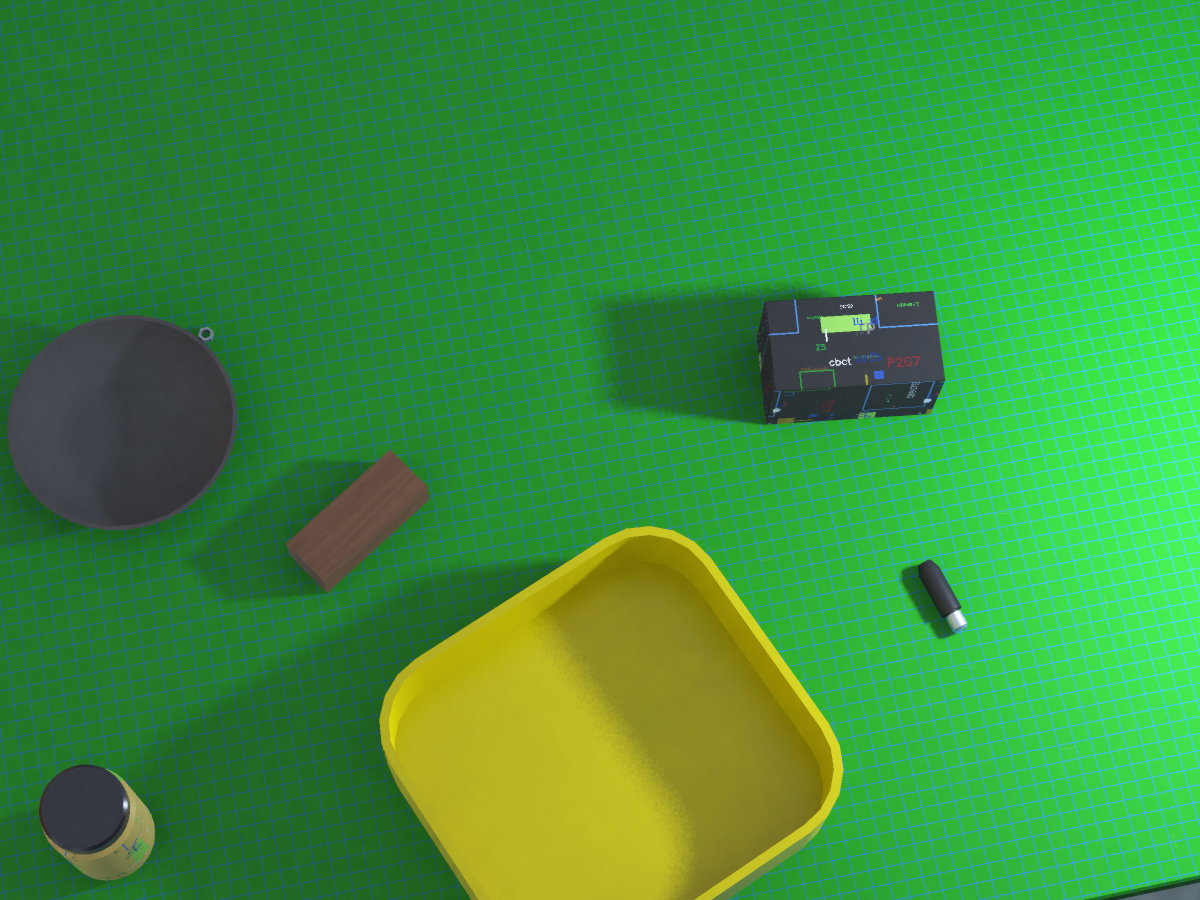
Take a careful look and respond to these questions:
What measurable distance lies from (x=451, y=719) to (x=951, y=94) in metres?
0.603

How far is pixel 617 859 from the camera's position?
5.324ft

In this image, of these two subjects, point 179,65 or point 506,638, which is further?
point 179,65

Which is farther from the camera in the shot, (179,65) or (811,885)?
(179,65)

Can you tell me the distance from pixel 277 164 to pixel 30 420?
26.5cm

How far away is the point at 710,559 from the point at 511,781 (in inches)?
7.95

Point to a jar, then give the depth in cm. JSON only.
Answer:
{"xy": [96, 822], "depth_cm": 152.0}

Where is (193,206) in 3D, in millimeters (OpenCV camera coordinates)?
(-298, -178, 1775)

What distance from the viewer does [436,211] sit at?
1777 mm

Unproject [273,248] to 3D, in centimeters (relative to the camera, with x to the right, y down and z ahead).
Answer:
(-23.8, -14.7, 176.5)

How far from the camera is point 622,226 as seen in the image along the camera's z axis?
177.7cm

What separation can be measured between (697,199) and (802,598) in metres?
0.312

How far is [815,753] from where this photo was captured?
1.642 m

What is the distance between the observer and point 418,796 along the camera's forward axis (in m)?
1.570

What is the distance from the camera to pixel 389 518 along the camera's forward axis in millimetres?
1670

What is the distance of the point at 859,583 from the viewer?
169.2 cm

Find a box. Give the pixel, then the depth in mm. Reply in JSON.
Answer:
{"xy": [850, 357], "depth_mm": 1671}

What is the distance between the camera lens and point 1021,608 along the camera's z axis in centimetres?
168.9
